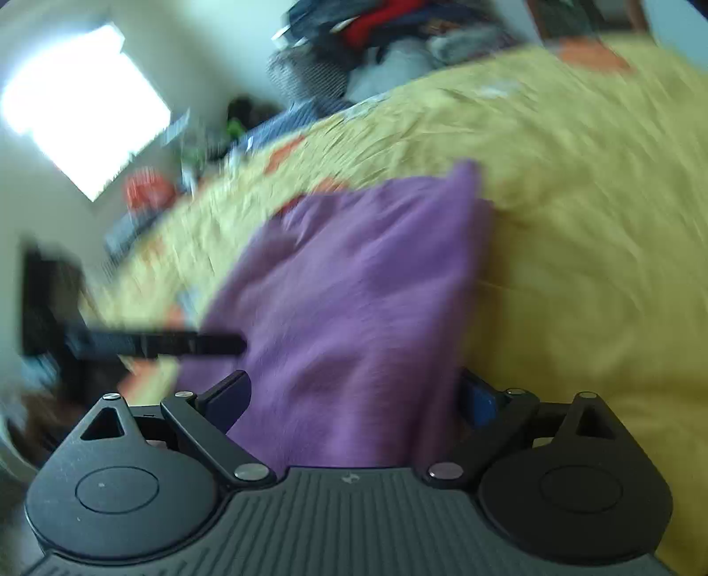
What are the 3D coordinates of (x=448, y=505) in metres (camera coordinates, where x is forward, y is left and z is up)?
(0.047, -0.017, -0.035)

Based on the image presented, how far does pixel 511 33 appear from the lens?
4.361ft

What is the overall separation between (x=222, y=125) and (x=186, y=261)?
108.36 inches

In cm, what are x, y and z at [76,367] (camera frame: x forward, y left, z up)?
(17.1, 19.5, -4.9)

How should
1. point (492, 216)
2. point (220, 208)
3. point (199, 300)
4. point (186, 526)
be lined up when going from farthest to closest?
point (220, 208) → point (199, 300) → point (492, 216) → point (186, 526)

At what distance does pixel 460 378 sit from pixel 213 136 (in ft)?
9.505

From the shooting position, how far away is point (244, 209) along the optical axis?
53.9 cm

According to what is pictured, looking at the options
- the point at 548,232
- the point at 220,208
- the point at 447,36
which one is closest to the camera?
the point at 548,232

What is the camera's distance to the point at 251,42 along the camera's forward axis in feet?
6.891

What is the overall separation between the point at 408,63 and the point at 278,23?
131.2cm

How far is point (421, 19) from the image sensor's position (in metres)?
1.314

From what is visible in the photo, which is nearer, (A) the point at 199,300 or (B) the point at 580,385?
(B) the point at 580,385

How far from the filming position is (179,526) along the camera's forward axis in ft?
0.126

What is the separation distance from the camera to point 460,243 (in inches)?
6.12

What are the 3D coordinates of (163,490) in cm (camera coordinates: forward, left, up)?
(4.6, 3.4, -3.5)

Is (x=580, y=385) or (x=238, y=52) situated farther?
(x=238, y=52)

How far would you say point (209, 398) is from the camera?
0.099 metres

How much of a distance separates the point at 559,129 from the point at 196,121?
2.914 m

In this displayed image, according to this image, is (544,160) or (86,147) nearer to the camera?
(544,160)

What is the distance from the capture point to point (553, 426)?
0.076m

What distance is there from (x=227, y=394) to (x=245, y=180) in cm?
67.2

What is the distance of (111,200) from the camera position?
6.477 ft

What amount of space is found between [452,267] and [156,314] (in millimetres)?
496
